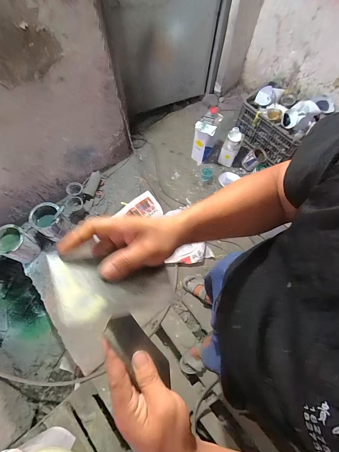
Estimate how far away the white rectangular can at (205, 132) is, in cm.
156.6
